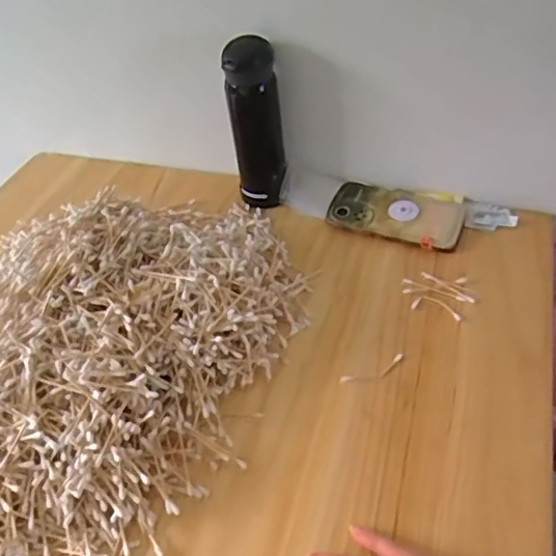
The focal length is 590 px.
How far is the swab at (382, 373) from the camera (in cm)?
58.8
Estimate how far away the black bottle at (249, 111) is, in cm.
75.4
